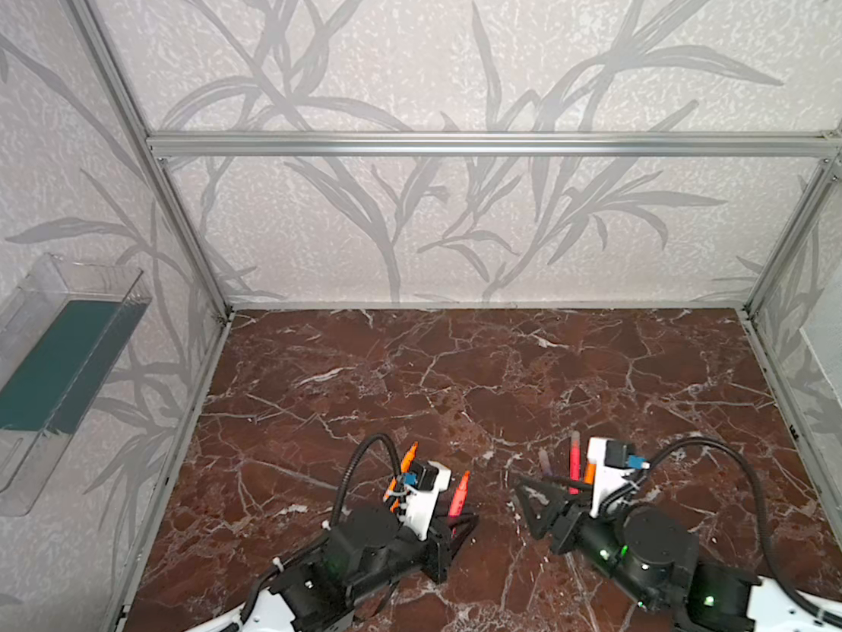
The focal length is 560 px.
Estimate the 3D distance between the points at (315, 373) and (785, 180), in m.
0.974
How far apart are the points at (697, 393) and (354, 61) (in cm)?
85.7
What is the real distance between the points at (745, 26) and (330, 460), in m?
0.971
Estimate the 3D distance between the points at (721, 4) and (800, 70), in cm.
18.1
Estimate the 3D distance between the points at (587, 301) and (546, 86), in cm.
48.9
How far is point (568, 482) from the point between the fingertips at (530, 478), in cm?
5.1
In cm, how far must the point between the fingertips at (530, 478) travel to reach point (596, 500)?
10.8
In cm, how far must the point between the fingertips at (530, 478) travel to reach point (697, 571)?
22.1
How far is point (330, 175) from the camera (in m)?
1.031
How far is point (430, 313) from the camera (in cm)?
123.1
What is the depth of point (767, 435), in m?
1.038
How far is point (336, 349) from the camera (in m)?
1.164
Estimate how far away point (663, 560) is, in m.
0.534
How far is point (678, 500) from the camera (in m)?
0.949
